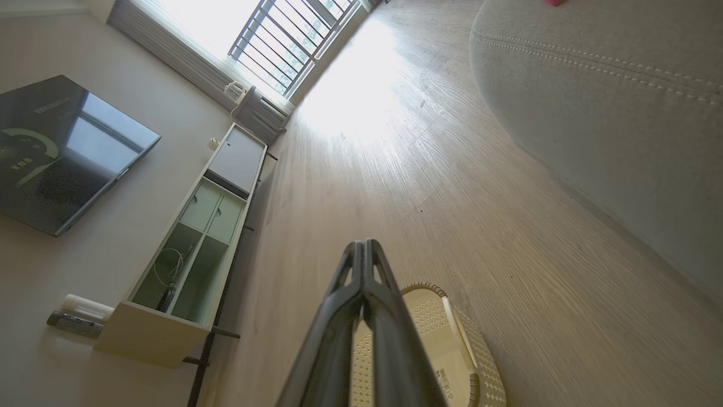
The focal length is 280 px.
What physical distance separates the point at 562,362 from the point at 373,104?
1.410 meters

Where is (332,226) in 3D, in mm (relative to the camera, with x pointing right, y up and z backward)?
(-116, -100, -1169)

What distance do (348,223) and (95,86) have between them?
265.9 centimetres

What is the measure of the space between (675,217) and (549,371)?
317mm

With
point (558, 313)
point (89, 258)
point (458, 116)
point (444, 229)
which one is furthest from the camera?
point (89, 258)

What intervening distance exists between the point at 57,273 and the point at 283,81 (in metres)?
3.098

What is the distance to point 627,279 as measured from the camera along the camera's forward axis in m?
0.392

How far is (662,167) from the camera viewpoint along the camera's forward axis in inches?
7.26

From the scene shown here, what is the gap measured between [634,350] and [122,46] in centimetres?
428.9

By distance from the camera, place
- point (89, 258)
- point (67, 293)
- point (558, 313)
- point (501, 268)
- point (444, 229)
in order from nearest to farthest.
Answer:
point (558, 313), point (501, 268), point (444, 229), point (67, 293), point (89, 258)

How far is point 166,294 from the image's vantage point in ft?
4.096

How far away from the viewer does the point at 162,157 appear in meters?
2.221

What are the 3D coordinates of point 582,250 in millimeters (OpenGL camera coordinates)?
(367, -78, -456)

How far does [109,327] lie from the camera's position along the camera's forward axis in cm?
108.5

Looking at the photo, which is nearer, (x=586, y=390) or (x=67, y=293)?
(x=586, y=390)

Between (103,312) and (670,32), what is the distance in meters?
1.893

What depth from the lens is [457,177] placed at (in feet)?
2.498

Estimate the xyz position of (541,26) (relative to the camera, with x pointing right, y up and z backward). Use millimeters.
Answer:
(174, 170, -263)

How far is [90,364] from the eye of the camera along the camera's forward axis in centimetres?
114.4

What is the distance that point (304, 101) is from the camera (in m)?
3.336

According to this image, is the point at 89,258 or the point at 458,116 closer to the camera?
the point at 458,116

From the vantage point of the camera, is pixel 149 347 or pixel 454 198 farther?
pixel 149 347

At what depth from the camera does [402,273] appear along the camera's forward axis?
732 millimetres
